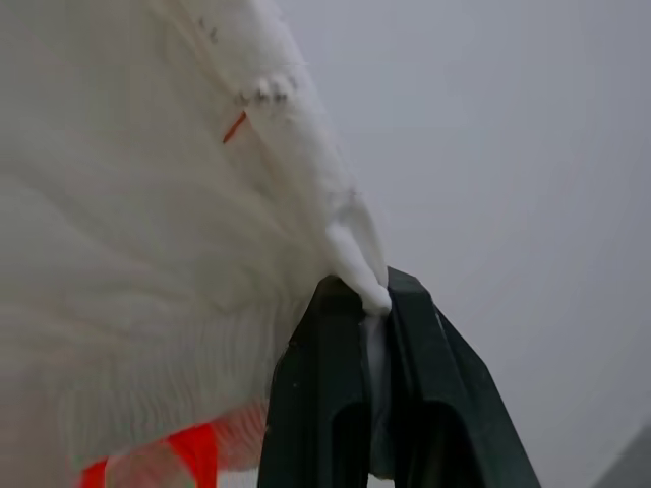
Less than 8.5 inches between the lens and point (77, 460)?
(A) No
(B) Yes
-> (B) Yes
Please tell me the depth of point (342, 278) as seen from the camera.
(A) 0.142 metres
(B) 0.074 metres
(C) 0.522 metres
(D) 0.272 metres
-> (B) 0.074 metres
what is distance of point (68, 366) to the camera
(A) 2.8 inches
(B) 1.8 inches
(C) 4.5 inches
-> (C) 4.5 inches
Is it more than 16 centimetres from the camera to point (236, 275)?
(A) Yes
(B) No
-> (B) No
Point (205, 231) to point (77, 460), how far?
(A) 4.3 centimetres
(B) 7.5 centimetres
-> (B) 7.5 centimetres
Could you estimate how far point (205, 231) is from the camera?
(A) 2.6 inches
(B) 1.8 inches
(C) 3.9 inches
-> (C) 3.9 inches
